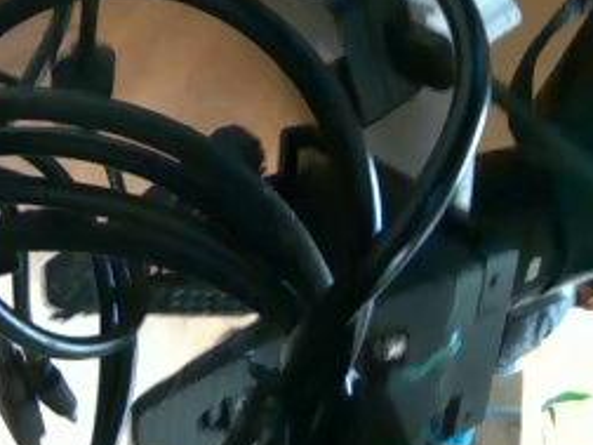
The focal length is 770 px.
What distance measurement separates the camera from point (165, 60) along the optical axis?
25.48 inches

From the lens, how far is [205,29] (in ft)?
2.363

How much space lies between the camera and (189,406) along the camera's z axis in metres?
0.183

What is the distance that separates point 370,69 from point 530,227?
0.270 ft

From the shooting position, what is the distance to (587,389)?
10.022 feet

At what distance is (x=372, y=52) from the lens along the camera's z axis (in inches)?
7.70

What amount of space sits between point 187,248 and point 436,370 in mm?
105

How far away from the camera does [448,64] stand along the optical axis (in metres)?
0.197

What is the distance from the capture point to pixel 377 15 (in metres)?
0.192

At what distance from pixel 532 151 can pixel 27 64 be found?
34.9 cm

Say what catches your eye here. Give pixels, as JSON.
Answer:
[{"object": "cables", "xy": [123, 194]}]

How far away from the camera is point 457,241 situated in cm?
20.4

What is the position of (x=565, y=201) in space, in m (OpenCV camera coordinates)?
(0.089, -0.007, 0.249)

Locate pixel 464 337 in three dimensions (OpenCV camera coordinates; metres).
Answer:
(0.046, 0.031, 0.208)
